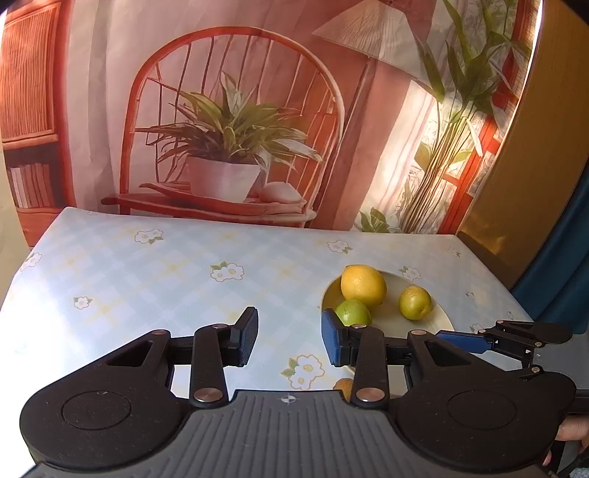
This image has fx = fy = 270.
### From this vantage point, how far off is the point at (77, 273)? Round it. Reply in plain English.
About 28 centimetres.

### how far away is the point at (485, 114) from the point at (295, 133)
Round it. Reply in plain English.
Somewhere around 52 centimetres.

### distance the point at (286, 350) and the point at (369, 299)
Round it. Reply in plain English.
12 centimetres

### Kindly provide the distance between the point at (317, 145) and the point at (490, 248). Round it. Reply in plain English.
Somewhere around 67 centimetres.

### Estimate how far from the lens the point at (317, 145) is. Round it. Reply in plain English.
About 50 centimetres.

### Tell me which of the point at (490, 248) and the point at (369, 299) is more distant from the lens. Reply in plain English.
The point at (490, 248), by depth.

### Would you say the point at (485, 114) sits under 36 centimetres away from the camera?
No.

